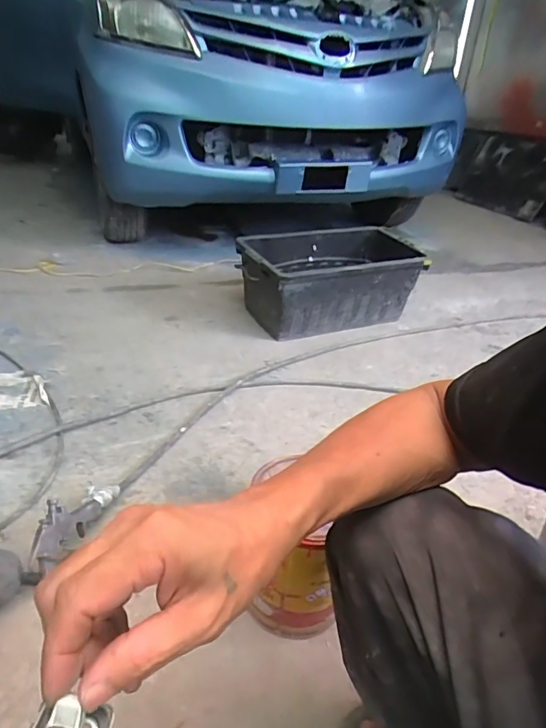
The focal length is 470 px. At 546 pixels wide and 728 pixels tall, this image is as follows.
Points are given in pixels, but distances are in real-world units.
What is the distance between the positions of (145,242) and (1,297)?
1.983ft

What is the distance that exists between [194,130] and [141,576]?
1.44 meters

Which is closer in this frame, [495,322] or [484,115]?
[495,322]

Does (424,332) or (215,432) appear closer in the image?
(215,432)

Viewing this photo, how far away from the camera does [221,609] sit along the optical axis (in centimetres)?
22.7

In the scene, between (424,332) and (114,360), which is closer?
(114,360)

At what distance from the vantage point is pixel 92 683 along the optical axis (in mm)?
200

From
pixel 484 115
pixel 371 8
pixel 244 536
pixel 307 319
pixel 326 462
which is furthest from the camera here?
pixel 484 115

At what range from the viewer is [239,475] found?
3.125 feet

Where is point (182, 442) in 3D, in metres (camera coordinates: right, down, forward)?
(-0.196, 0.171, 1.019)

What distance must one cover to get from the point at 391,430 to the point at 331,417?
77.3 centimetres

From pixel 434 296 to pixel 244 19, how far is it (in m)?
1.02

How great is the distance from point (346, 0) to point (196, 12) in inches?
23.90

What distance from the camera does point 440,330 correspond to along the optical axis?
154.2 centimetres

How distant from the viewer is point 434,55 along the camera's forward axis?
161.2cm

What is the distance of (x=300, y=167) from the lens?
5.113 feet

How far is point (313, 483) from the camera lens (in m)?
0.30

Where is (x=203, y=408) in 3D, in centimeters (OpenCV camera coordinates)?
(-16.6, 10.8, 112.7)

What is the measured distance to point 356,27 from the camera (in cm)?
138.9

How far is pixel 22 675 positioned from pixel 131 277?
1.38m

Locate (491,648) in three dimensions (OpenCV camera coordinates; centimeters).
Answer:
(14.3, 18.7, 30.5)

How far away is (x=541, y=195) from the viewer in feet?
7.51

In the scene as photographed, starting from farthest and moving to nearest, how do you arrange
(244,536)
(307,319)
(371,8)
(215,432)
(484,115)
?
(484,115) > (371,8) > (307,319) > (215,432) > (244,536)
